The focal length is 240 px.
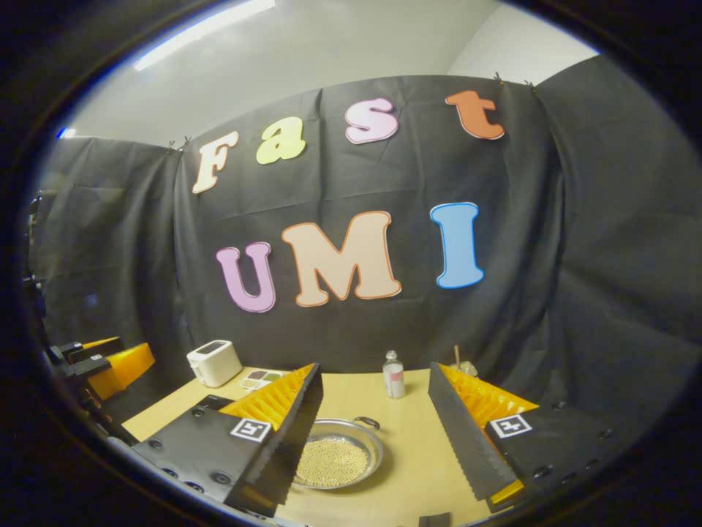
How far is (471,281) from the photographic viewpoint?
0.69 metres

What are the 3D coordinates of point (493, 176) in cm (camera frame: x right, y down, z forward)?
(47.6, -34.3, 63.8)

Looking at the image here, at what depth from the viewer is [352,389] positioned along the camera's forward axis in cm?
71.0

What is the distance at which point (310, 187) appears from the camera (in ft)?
2.52

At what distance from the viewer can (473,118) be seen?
62.2cm

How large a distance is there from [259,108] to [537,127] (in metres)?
1.19

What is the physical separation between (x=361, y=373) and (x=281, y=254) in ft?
1.94

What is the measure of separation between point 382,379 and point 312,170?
34.75 inches

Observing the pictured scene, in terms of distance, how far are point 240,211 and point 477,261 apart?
89.7 cm

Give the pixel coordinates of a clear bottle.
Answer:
(393, 375)

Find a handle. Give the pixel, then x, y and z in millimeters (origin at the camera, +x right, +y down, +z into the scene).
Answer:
(368,421), at (32, 466, 477)

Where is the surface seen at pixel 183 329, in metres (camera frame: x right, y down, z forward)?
(-0.898, 0.376, 0.960)

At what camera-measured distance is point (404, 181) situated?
2.300ft

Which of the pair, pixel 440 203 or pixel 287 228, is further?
pixel 287 228

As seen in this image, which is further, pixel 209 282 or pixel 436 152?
pixel 209 282

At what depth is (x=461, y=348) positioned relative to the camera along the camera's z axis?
728mm

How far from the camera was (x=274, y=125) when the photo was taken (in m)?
0.78

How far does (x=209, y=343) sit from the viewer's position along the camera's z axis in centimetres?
86.9
